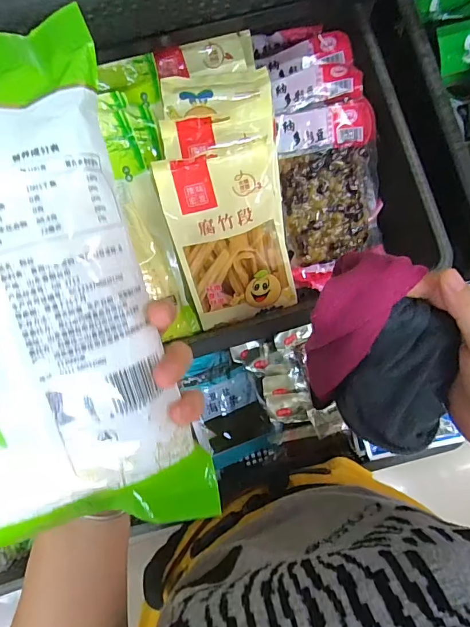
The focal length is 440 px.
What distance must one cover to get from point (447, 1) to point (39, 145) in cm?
57.1

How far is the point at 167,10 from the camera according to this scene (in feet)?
1.128

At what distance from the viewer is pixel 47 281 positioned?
0.629 feet

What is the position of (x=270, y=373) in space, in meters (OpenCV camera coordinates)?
(0.053, 0.092, 0.659)

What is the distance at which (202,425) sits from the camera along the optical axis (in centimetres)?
73.2

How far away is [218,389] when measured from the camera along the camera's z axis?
2.374ft

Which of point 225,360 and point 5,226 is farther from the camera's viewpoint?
point 225,360

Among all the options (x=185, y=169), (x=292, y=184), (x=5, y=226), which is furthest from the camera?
(x=292, y=184)

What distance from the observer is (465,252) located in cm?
60.1

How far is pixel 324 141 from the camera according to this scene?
0.513m

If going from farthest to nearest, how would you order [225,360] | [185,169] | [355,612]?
[225,360], [185,169], [355,612]

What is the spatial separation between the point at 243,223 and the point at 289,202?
10.7cm

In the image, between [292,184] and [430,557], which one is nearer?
[430,557]

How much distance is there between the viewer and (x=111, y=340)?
8.08 inches

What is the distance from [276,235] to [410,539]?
32.3 cm

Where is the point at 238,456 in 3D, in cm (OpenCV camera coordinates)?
(0.6, 23.9, 72.9)

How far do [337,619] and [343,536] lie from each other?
0.292ft

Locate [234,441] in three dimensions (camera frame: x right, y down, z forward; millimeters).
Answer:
(-1, 214, 729)

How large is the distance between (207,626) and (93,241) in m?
0.204

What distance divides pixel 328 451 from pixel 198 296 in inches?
14.39

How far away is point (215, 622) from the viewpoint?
227 millimetres

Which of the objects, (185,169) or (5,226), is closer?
(5,226)

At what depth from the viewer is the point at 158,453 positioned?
0.223 meters
